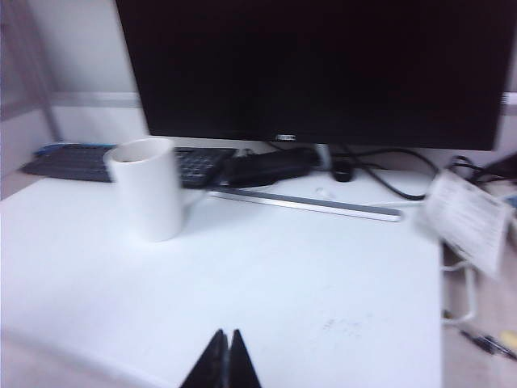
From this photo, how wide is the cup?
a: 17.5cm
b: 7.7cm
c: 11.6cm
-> b
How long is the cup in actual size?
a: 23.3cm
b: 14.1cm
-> b
